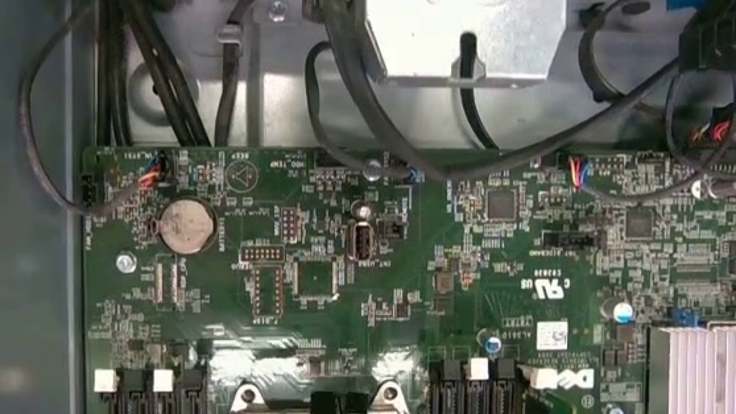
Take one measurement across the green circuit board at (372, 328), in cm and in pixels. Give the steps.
Actual size: about 22.5 cm
Opposite edges: (84, 323), (647, 333)
Size in pixels = sqrt((647 - 84)^2 + (333 - 323)^2) = 563 px
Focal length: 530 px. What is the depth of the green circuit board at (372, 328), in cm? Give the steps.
Distance = focal length * actual size / size in pixels = 530 * 22.5 / 563 = 21.2 cm
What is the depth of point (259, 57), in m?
0.214
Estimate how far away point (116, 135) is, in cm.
20.9
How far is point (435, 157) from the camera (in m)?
0.206
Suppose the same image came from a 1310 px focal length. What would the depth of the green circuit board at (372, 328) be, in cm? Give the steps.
Distance = focal length * actual size / size in pixels = 1310 * 22.5 / 563 = 52.4 cm
